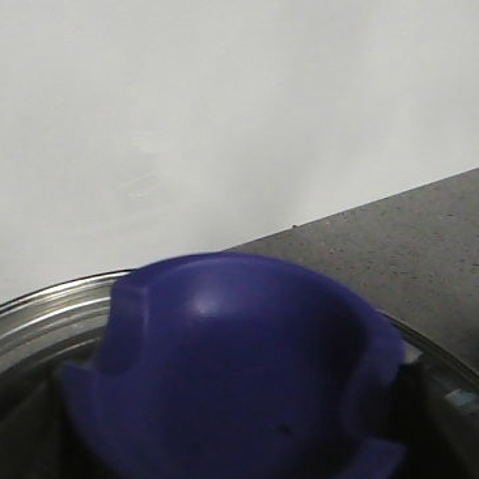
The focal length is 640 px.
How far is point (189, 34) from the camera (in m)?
0.401
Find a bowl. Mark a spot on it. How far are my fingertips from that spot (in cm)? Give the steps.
Where the fingertips would meet: pixel (240, 411), depth ≈ 11.6 cm
Bowl: pixel (232, 394), depth ≈ 12.0 cm
Ahead = object depth - fingertip depth = 12.0 - 11.6 = 0.4 cm
Right of the fingertips ≈ -0.2 cm
Down from the fingertips ≈ -0.2 cm
Total distance = √(ahead² + right² + down²) = √(0.4² + (-0.2)² + (-0.2)²) = 0.5 cm
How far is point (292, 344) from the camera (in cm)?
12.9
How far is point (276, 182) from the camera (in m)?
0.513
